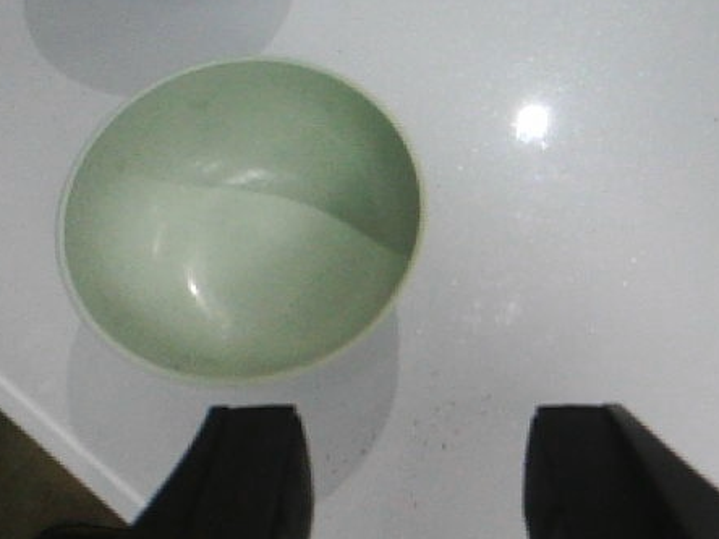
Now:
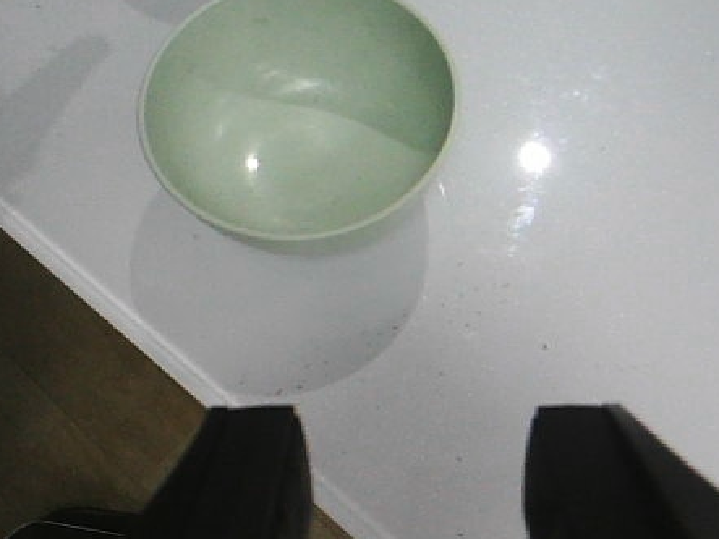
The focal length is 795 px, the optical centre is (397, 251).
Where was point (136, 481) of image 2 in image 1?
hidden
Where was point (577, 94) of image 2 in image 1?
[562, 164]
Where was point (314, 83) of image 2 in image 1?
[265, 171]
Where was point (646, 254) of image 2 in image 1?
[642, 355]
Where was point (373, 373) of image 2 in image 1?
[339, 509]
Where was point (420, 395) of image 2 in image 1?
[392, 534]
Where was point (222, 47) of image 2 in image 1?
[156, 140]
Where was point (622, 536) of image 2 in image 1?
on the gripper
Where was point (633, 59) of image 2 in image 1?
[624, 119]
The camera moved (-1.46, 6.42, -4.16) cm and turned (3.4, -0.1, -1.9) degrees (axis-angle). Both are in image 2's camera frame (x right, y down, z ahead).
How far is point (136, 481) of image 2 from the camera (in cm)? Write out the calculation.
In image 1: hidden, so can't triangulate
Depth by eye ≈ 109.7 cm
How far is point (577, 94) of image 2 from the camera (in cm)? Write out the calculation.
In image 1: (562, 164)
Lens distortion: small
Without the rotation = (562, 164) rotated by (-3.4, 0.1, 1.9) degrees = (565, 217)
Shift in y = 217 - 94 = 123 px
Pixels from centre = 217 - 251 = -34 px
Depth = (focal length × move down - pixels from centre × move ahead) / shift = (795 × 6.42 - (-34) × (-4.16)) / 123 = (5103.9 - 141.44) / 123 = 4962.46 / 123 = 40.3 cm
